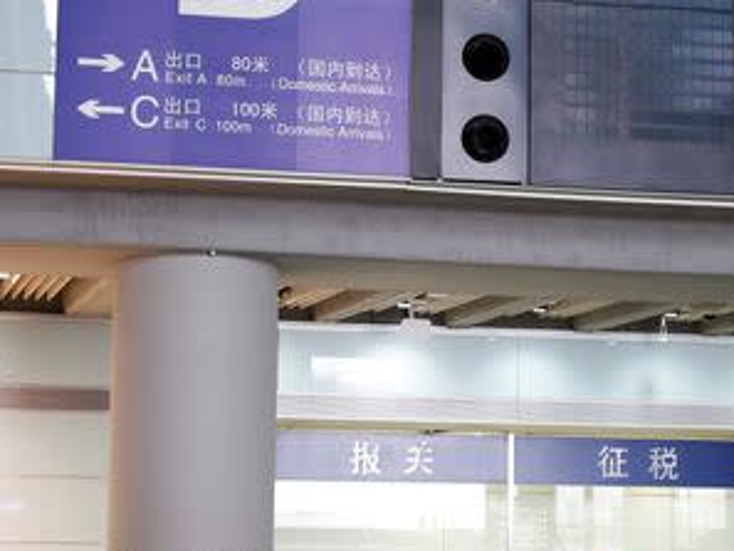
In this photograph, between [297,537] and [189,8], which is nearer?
[189,8]

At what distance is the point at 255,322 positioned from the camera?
13.7 m

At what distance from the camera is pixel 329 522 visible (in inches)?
757

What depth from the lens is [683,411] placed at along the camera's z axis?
784 inches

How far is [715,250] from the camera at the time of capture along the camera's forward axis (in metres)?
14.1

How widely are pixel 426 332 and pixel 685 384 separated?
2.83 m

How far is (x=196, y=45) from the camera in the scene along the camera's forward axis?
12.9 m

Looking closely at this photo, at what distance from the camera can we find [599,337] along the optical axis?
19.8 metres

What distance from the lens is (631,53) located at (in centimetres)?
1323

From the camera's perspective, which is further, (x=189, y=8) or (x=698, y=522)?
(x=698, y=522)

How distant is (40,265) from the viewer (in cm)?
1411

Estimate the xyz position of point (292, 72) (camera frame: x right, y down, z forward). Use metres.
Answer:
(-0.49, -1.35, 13.03)

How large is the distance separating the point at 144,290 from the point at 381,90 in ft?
7.29

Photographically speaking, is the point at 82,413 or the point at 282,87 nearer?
the point at 282,87

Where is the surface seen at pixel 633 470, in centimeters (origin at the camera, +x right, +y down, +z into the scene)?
(277, 202, 2006)

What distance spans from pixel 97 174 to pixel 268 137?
1146 millimetres

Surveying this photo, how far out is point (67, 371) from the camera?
20.0m

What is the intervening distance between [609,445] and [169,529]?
767 cm

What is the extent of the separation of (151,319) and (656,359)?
776 cm

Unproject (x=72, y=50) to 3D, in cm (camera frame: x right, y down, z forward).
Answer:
(-192, -146, 1284)

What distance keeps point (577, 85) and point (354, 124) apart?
1.53m
